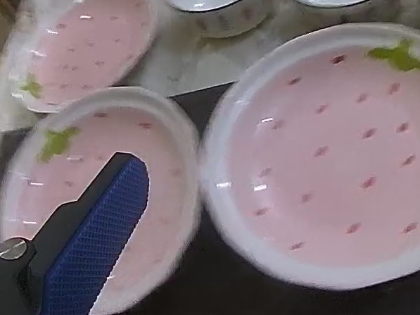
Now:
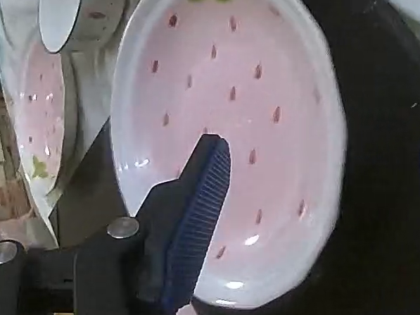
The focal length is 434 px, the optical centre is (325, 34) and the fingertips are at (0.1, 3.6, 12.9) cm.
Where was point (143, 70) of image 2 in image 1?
[280, 79]
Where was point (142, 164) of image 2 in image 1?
[230, 145]
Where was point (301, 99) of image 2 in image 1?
out of view
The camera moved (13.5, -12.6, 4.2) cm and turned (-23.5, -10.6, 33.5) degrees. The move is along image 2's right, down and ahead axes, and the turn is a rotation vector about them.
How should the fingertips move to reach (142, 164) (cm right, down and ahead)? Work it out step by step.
In image 1: (230, 145)
Lens distortion: too large to triangulate
Depth ≈ 27.3 cm
Right of the camera ≈ -12.7 cm
Down from the camera ≈ 9.0 cm
Offset = (right, down, depth) − fingertips = (-12.7, 9.0, 27.3) − (0.1, 3.6, 12.9) = (-12.8, 5.4, 14.4) cm
If I closed now, would that point be between the fingertips? no
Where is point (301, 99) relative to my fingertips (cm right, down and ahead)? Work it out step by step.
In image 1: out of view, so can't triangulate
Depth ≈ 21.0 cm
Right of the camera = (x − centre x) × depth / focal length = (301 − 325) × 21.0 / 434 = -1.2 cm
Down from the camera = (y − centre y) × depth / focal length = (99 − 34) × 21.0 / 434 = 3.1 cm
Offset = (right, down, depth) − fingertips = (-1.2, 3.1, 21.0) − (0.1, 3.6, 12.9) = (-1.3, -0.5, 8.1) cm
If I closed now, would that point be between the fingertips? no
